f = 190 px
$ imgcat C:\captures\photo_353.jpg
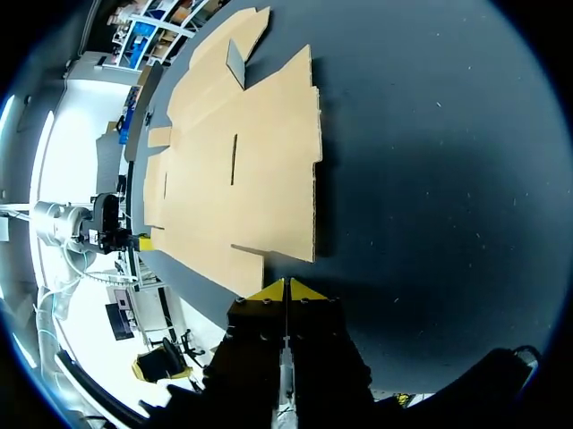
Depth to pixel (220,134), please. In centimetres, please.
about 16.1 centimeters
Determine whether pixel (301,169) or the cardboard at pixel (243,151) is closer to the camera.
pixel (301,169)
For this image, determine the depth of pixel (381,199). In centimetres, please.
about 8.2 centimeters
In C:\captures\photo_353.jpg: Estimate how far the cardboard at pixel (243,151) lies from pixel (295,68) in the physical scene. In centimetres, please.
about 7.6 centimeters
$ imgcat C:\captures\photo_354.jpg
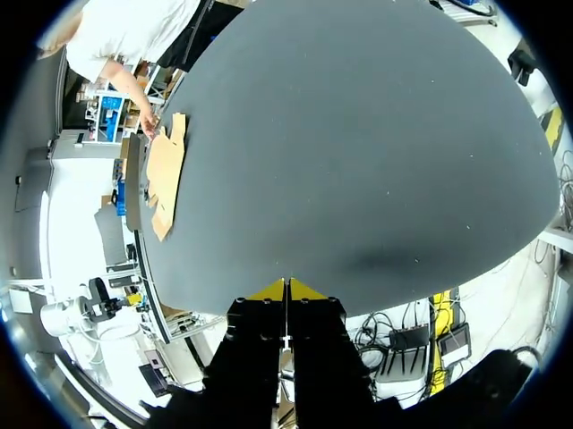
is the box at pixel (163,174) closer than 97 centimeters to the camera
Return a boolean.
true
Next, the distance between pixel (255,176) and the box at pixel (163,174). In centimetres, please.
about 42.6 centimeters
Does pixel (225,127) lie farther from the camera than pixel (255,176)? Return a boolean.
true
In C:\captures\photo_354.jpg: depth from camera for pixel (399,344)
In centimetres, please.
about 63.2 centimeters
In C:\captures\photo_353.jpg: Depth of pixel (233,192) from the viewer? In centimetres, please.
about 14.4 centimeters
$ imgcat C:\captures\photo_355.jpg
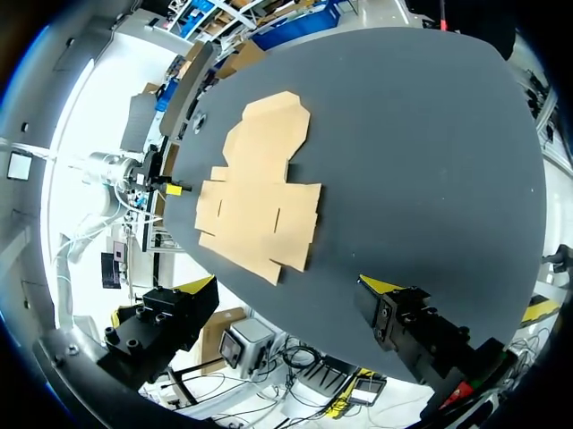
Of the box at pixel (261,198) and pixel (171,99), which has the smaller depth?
the box at pixel (261,198)
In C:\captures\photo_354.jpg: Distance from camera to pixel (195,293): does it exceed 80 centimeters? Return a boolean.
false
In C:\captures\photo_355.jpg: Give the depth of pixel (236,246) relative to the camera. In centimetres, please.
about 39.3 centimeters
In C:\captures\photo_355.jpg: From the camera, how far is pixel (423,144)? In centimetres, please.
about 20.2 centimeters
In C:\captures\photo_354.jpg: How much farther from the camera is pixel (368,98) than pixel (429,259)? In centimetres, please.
about 2.1 centimeters
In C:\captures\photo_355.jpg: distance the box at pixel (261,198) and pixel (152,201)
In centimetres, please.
about 131.0 centimeters
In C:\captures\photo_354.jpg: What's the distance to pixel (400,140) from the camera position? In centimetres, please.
about 13.2 centimeters
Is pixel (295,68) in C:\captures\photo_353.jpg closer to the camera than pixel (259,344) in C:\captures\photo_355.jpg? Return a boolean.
true
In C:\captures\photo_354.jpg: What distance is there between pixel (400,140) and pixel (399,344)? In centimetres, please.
about 95.9 centimeters
